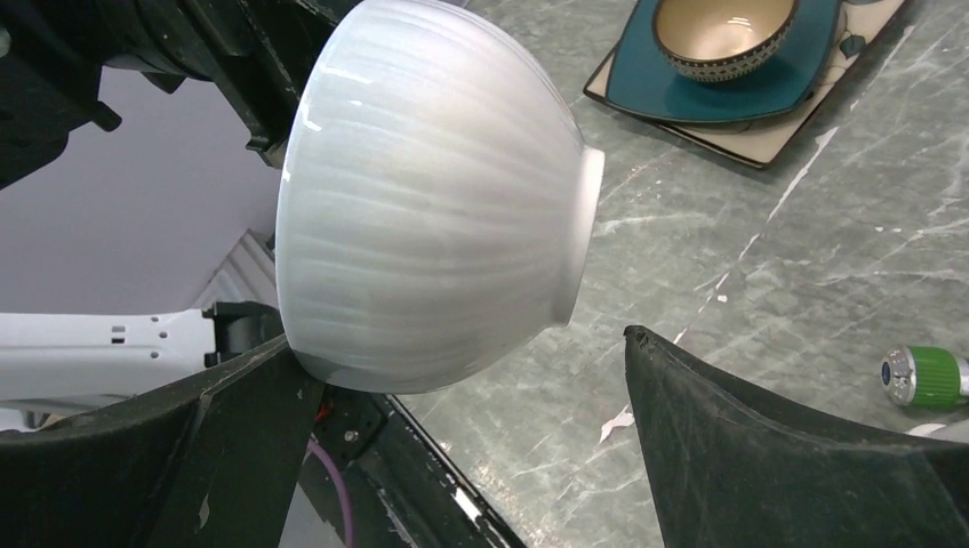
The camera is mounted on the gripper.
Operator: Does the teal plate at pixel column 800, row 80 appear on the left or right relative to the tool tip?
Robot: Right.
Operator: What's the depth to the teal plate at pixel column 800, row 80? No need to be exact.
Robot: 408 millimeters.
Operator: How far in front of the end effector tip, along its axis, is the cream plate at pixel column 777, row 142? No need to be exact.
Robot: 264 millimeters.
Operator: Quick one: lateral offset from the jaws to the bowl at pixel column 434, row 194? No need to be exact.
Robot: 6 millimeters left.
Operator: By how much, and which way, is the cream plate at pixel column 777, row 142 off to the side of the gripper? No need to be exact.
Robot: 240 millimeters right.
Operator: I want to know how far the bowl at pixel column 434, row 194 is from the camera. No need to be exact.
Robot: 103 millimeters.
